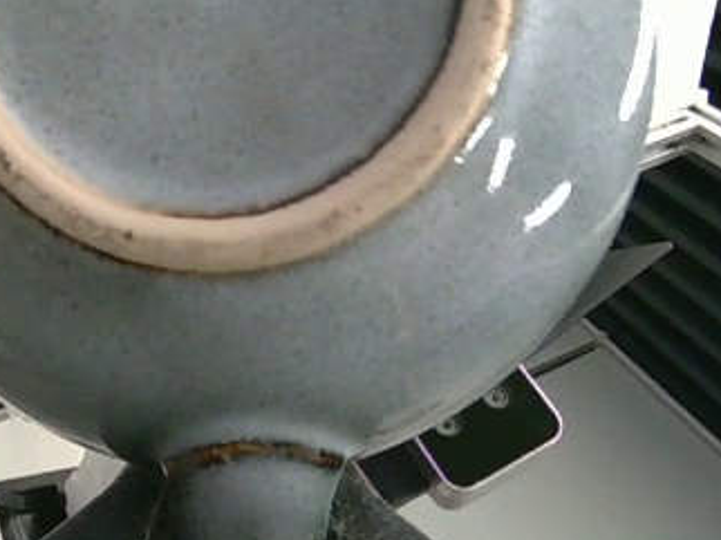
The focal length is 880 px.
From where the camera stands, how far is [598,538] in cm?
280.8

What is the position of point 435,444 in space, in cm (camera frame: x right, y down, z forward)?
(2.2, 5.2, 26.1)

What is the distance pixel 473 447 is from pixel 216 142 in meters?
0.20

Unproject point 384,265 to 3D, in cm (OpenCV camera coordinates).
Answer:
(0.2, 0.0, 8.3)

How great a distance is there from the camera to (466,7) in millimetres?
82

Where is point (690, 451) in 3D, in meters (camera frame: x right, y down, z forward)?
(1.110, 0.618, 3.072)

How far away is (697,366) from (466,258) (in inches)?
126.55

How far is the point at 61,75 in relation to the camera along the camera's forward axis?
0.08 meters

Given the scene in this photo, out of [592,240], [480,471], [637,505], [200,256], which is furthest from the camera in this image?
[637,505]

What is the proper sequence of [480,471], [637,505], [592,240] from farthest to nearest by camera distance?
[637,505] → [480,471] → [592,240]

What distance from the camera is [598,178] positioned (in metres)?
0.10

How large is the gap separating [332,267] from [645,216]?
10.131 ft

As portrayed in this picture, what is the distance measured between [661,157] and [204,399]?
0.83m

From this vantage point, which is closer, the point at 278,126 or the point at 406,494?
the point at 278,126

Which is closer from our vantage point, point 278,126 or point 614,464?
point 278,126

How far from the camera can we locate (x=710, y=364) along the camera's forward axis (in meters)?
3.05

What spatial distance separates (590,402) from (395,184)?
3.31 m

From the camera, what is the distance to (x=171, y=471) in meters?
0.10

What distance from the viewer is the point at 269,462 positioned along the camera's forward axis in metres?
0.09

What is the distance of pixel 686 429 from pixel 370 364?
130.18 inches

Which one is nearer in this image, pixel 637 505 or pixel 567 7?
pixel 567 7

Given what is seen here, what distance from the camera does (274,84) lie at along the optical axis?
0.08 meters

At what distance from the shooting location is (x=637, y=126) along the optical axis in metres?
0.10
